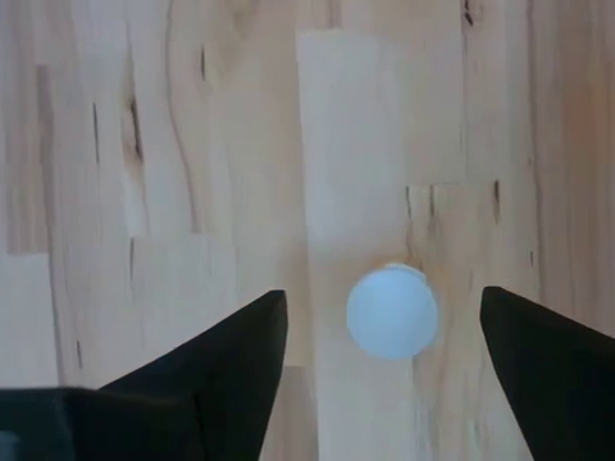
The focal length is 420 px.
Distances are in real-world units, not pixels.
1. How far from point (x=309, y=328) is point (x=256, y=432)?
0.107 metres
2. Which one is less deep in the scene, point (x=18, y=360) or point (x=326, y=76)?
point (x=326, y=76)
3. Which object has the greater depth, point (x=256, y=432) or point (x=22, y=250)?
point (x=22, y=250)
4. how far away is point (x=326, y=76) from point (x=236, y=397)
0.150 metres
